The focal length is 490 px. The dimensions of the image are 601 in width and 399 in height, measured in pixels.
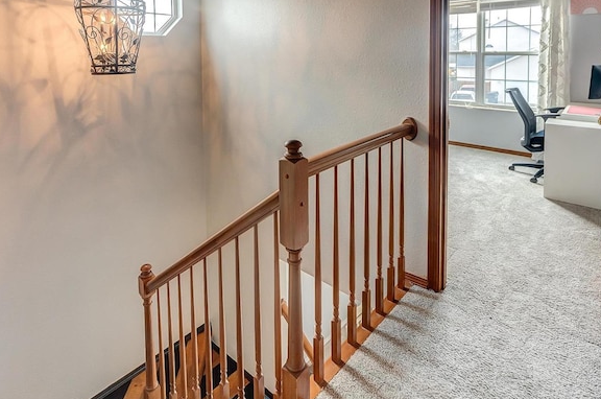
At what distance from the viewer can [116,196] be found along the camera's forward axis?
3.74m

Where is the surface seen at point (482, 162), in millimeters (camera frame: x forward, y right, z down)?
(5649, 2081, -424)

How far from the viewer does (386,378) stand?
204 cm

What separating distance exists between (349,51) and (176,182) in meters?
1.95

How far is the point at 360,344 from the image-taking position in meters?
2.28

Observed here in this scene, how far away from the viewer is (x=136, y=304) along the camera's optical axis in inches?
158

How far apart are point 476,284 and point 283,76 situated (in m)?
1.81

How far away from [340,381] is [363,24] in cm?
190

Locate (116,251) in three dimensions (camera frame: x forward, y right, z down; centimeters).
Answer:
(382, -143, 40)

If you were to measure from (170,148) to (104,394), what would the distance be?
2031 millimetres

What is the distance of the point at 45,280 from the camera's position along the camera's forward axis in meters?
3.44

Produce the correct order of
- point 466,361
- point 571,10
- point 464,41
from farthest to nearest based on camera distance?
1. point 464,41
2. point 571,10
3. point 466,361

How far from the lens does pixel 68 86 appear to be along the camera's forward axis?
330 centimetres

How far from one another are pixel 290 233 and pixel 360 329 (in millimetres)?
852

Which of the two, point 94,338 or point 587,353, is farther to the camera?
point 94,338

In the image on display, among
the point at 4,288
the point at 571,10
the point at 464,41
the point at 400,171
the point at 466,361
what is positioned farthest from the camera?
the point at 464,41

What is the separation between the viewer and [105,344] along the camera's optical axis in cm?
389

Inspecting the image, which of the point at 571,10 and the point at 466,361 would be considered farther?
the point at 571,10

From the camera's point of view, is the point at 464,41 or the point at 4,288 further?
the point at 464,41

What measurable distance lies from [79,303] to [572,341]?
3199 millimetres

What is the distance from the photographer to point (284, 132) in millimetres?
3457

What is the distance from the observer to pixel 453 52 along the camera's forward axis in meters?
6.58

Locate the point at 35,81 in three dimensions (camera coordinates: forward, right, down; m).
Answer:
(3.14, -1.69, -0.75)
